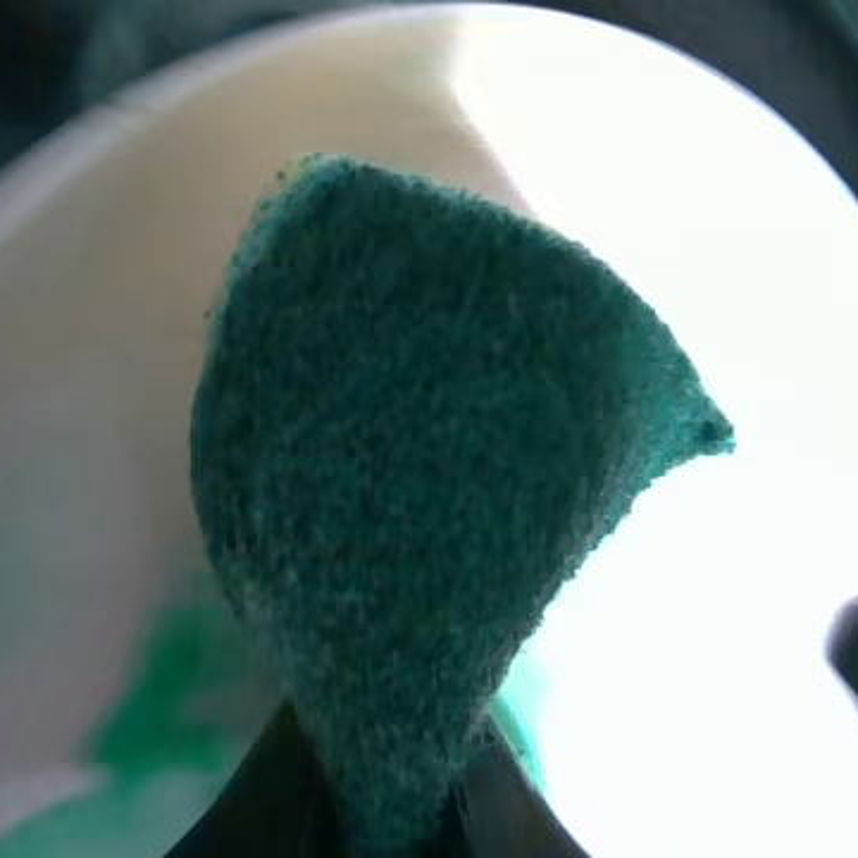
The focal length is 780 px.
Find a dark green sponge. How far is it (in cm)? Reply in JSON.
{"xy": [451, 401], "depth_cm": 7.2}
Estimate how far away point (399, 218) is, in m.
0.073
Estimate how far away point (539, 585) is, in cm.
7.2
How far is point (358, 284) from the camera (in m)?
0.073
